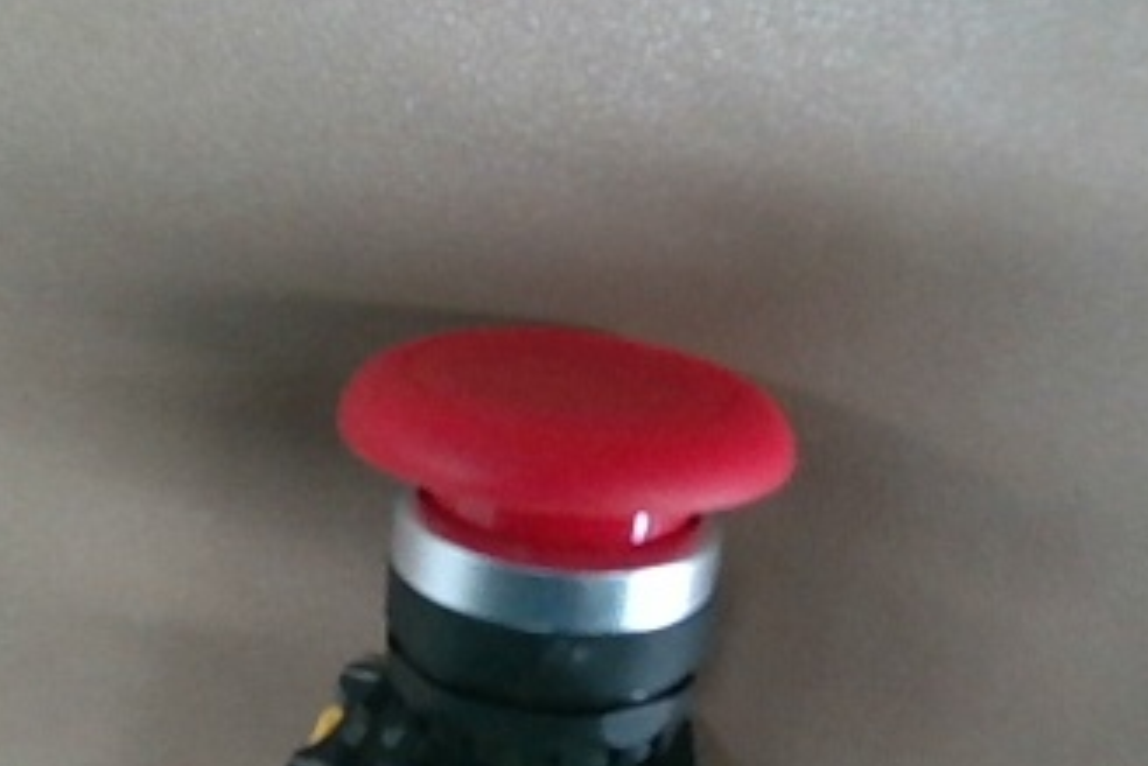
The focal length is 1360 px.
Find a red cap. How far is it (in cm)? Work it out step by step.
Pixel: (558, 445)
Edges: (342, 423), (787, 472)
Apparent span = sqrt((787 - 342)**2 + (472 - 423)**2) = 448 px
Actual span ~ 3.8 cm
Distance = focal length * actual span / apparent span = 1360 * 3.8 / 448 = 11.5 cm
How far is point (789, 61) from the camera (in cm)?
12.6
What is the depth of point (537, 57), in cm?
12.9
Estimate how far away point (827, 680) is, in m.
0.14
